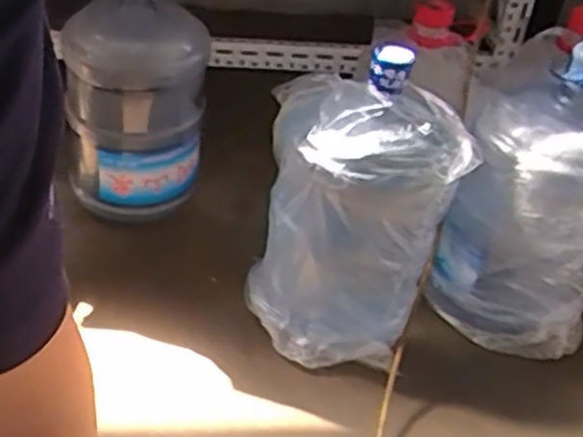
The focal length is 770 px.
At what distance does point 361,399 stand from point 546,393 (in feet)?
0.93

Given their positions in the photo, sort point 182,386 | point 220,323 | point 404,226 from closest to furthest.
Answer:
point 404,226, point 182,386, point 220,323

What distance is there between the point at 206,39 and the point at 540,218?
1.949 feet

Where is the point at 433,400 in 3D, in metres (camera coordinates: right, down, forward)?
(0.215, 0.281, 1.214)

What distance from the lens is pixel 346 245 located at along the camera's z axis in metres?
1.10

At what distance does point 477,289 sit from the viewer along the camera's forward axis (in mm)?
1252

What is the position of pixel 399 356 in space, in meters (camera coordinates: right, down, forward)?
(0.163, 0.214, 1.215)

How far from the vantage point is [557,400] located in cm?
121.8

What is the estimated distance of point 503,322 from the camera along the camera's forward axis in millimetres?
1269

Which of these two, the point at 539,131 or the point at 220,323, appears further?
the point at 220,323

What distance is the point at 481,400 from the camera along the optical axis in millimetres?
1207

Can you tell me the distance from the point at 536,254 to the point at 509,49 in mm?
433

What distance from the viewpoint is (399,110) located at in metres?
1.04

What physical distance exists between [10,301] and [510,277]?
3.471 ft

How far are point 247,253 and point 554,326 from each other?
0.51 m

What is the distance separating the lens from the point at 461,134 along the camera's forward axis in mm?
1070

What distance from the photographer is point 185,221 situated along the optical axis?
55.62 inches

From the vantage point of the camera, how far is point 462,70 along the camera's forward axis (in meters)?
1.28

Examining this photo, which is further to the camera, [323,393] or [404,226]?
[323,393]

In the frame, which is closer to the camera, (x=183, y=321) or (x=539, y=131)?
(x=539, y=131)

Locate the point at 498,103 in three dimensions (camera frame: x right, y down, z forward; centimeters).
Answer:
(28.9, -16.2, 112.7)

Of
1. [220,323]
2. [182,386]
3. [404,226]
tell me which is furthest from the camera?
[220,323]

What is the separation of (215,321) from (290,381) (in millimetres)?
178
